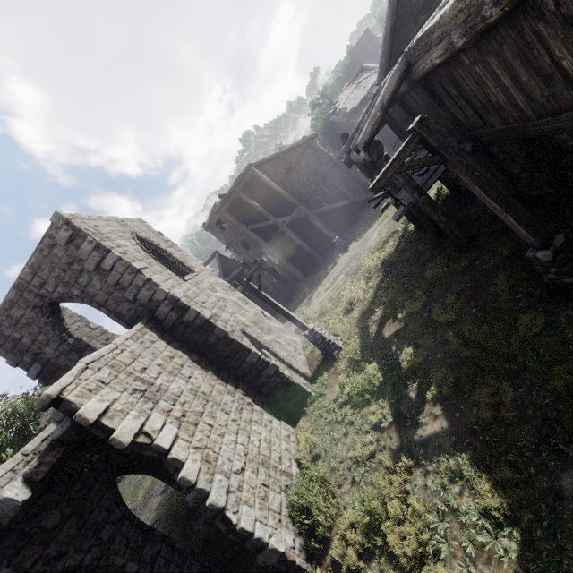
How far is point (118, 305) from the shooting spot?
1057 centimetres

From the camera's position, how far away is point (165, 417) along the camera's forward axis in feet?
24.1

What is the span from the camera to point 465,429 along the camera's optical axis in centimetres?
600

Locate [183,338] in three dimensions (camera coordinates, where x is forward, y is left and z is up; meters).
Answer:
(10.88, 3.93, -1.99)

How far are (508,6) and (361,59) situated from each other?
1868 inches

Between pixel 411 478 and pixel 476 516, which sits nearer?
pixel 476 516

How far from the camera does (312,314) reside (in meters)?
18.4

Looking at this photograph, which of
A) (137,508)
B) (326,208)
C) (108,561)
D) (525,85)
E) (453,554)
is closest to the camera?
(453,554)

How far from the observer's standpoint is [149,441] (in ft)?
21.3

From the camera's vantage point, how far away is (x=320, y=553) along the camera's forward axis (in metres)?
6.74

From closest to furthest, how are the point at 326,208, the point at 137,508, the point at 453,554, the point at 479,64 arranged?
1. the point at 453,554
2. the point at 479,64
3. the point at 137,508
4. the point at 326,208

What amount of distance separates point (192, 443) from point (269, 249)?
20.3 metres

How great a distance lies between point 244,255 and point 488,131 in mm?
21195

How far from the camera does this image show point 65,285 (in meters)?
10.4

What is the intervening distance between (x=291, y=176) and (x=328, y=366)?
65.0ft

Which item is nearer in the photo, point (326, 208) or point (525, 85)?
point (525, 85)

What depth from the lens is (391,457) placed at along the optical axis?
686 cm

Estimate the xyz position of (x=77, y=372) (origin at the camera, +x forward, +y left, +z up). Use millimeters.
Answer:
(6711, 4897, -2024)

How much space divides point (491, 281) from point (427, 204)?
116 inches

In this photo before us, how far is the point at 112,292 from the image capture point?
10461mm

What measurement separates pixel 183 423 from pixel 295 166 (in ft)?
78.9

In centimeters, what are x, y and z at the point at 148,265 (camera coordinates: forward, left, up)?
(1120, 541, 82)

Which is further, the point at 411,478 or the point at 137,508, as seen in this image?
the point at 137,508
